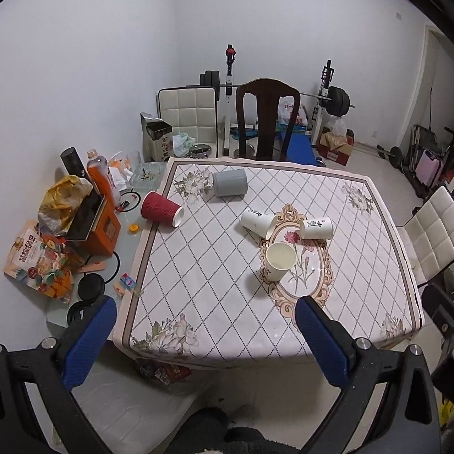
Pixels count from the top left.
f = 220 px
Is the red ribbed paper cup at column 158, row 208 narrow enough to fit between gripper fingers that open to 0.1 meters? (Y/N)
Y.

From the camera's view, compared with the grey cylindrical cup at column 229, row 182, is the snack bag at column 42, row 262 right or left?
Left.

Seen from the camera, does the grey cylindrical cup at column 229, row 182 appear farther or closer than the snack bag at column 42, row 262?
Farther.

